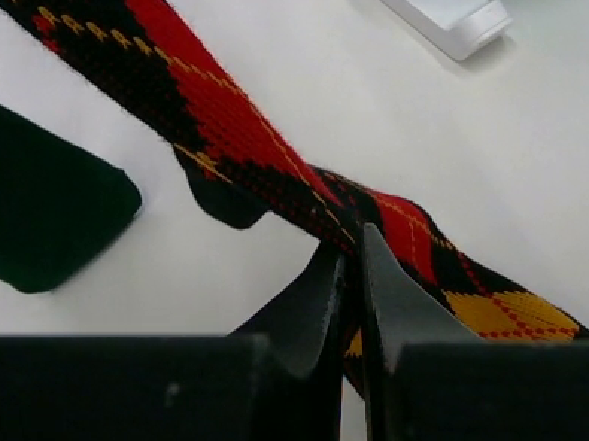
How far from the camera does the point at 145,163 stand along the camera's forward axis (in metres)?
0.348

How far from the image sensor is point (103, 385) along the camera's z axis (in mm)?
36

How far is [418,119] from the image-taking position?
284 mm

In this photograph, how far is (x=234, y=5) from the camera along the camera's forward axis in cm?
40.0

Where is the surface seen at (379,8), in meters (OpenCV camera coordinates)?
(0.051, -0.128, 0.340)

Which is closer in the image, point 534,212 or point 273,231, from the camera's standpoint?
point 534,212

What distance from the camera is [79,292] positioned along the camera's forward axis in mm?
315

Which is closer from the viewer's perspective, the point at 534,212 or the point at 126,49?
the point at 126,49

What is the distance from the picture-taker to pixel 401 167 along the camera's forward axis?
0.273 m

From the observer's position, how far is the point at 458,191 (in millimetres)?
254

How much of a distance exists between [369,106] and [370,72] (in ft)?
0.083

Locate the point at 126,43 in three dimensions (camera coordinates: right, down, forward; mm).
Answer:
(-30, -31, 105)

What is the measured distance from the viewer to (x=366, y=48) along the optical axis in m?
0.326

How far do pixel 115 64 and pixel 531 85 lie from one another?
0.220 metres

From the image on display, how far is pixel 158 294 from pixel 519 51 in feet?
0.705

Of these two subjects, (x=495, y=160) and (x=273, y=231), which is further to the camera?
(x=273, y=231)

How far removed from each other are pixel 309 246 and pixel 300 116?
8.2 cm

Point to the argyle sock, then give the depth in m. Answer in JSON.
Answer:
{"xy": [188, 97], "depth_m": 0.110}
